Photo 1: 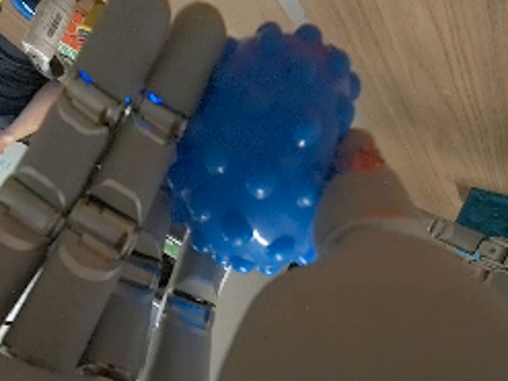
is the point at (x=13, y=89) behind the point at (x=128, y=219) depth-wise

Yes.

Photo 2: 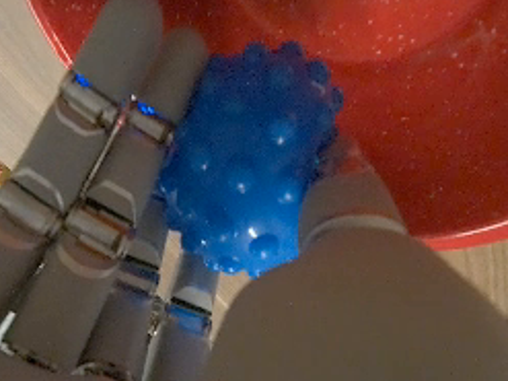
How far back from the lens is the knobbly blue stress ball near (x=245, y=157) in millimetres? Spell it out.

One hundred eleven millimetres.

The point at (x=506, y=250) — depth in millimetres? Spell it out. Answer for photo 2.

Two hundred forty-one millimetres.

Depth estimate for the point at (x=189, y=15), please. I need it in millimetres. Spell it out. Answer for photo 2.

One hundred seventy-five millimetres.

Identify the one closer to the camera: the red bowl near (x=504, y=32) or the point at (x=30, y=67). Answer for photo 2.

The red bowl near (x=504, y=32).

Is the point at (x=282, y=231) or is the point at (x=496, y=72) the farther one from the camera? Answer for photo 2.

The point at (x=496, y=72).

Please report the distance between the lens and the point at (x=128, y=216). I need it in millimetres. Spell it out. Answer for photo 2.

Ninety-seven millimetres.

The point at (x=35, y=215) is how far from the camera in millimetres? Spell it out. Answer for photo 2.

Eighty-seven millimetres.

